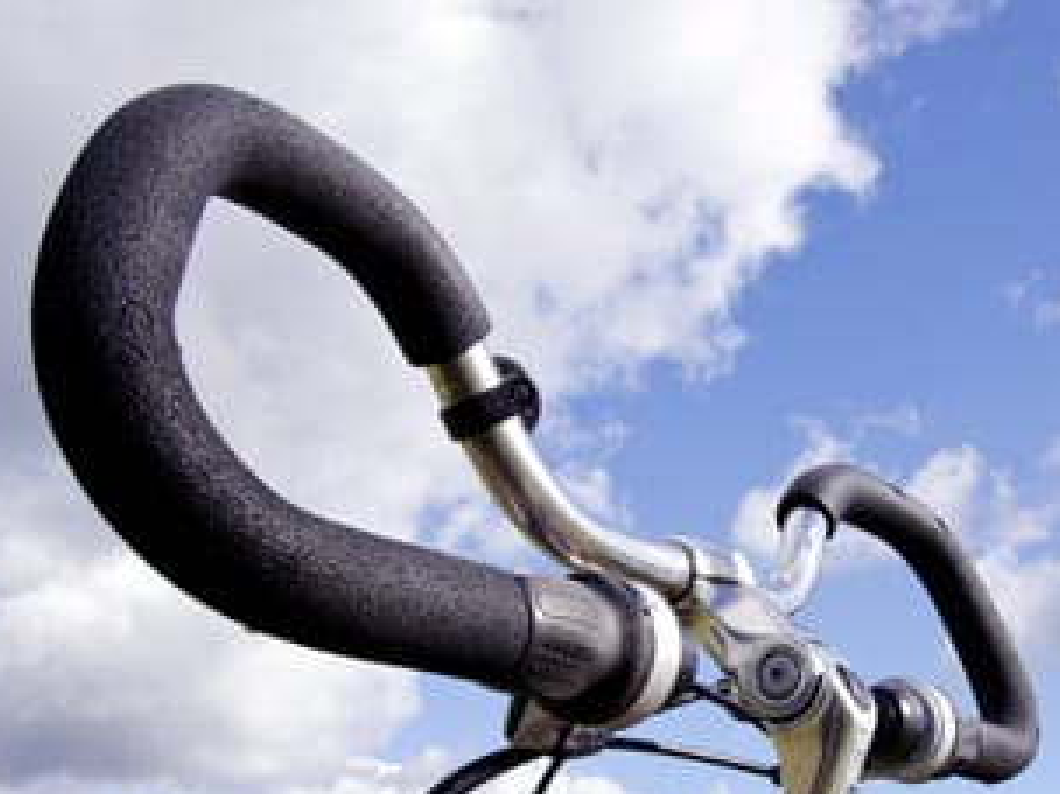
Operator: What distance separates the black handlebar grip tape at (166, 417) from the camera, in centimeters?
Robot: roughly 63.3 cm
